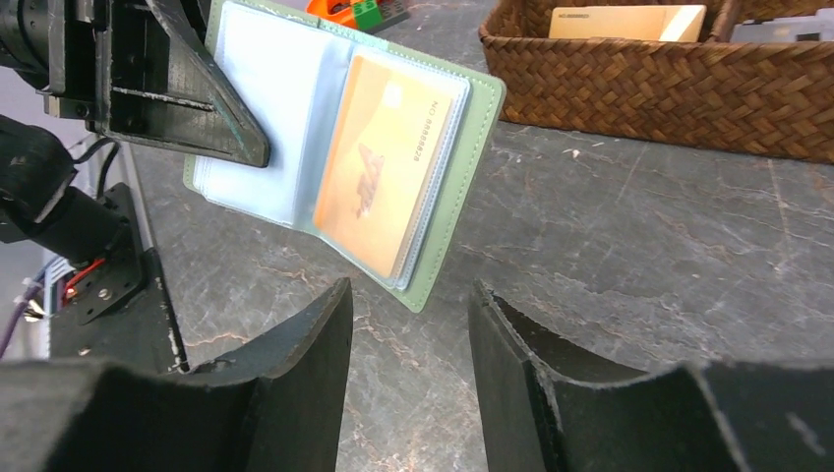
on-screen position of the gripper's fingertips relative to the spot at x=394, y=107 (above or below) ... Below.
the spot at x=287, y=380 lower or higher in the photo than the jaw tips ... Lower.
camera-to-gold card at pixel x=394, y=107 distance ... 17cm.
